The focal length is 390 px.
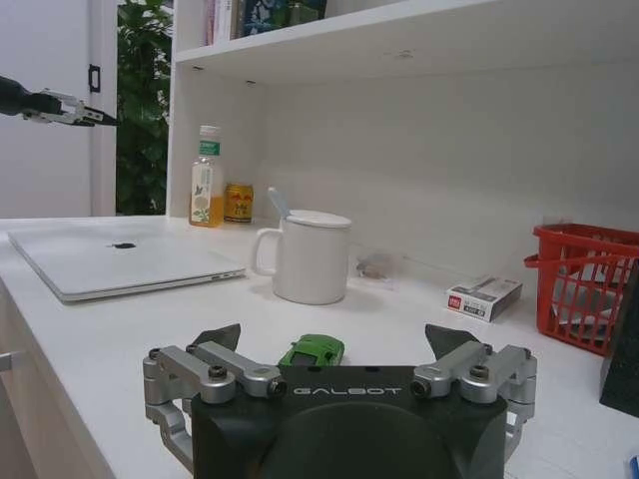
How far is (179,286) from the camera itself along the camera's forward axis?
453 mm

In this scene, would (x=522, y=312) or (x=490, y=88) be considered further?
(x=490, y=88)

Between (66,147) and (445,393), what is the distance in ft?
7.283

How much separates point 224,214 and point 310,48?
403mm

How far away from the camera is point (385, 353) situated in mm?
346

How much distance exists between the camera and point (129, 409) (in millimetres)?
237

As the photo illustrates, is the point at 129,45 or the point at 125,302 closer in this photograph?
the point at 125,302

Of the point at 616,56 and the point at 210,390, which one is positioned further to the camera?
the point at 616,56

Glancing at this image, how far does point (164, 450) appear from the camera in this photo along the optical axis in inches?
8.24

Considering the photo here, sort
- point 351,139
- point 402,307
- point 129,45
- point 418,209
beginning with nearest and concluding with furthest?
point 402,307
point 418,209
point 351,139
point 129,45

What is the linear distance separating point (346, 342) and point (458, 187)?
15.74 inches

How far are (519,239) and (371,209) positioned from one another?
278 mm

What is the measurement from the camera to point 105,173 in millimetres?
2028

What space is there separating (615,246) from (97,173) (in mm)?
2191

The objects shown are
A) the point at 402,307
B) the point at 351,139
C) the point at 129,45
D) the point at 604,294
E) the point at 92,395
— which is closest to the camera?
the point at 92,395

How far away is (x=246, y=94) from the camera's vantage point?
3.069 feet

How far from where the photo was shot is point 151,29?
2457mm

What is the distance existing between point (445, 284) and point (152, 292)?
1.322ft

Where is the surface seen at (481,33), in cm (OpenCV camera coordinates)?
(19.3, -24.3, 44.8)

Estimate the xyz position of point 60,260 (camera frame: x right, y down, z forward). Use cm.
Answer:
(-31.4, 2.2, 47.9)

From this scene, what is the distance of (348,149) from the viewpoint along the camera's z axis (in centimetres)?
80.3

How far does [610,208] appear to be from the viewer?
506 mm

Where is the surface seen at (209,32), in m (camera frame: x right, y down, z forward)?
(-0.220, -0.441, 0.812)
